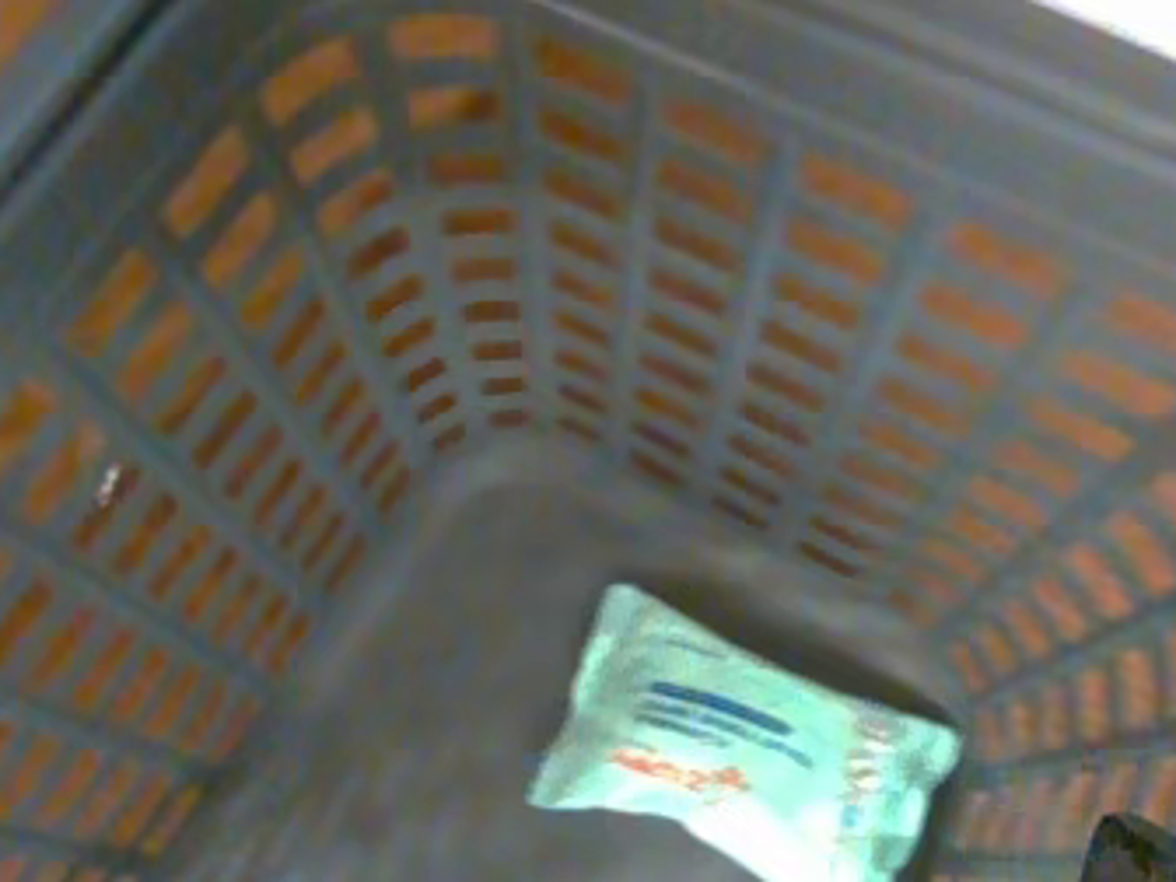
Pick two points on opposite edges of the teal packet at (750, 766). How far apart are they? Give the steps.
True size ≈ 12.9 cm
Edges: (571, 690), (919, 838)
Size in the image = √((919 − 571)² + (838 − 690)²) = 378 px
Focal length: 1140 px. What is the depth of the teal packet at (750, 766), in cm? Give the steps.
Depth = focal length × true size / size in the image = 1140 × 12.9 / 378 = 38.9 cm
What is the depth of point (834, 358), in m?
0.31
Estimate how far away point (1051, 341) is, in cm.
25.4
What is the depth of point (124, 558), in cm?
30.1
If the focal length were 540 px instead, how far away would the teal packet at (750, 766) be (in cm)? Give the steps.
Depth = focal length × true size / size in the image = 540 × 12.9 / 378 = 18.4 cm
